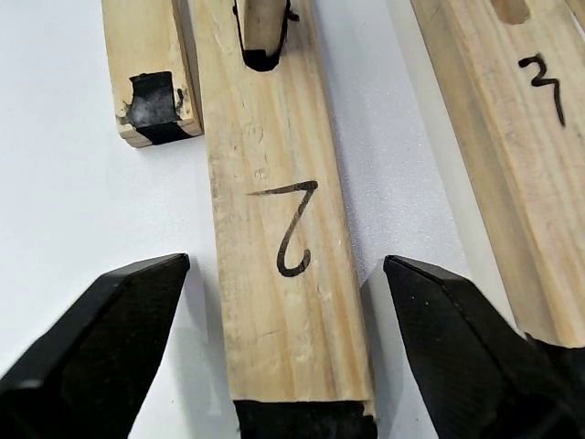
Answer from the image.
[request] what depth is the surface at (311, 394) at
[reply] Depth: 8.1 centimetres.
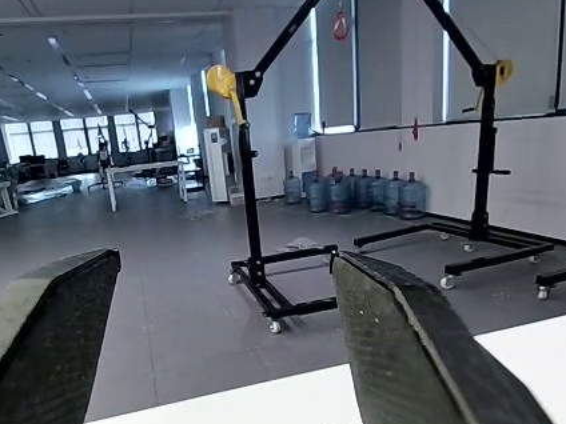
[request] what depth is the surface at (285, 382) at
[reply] Depth: 49.4 centimetres.
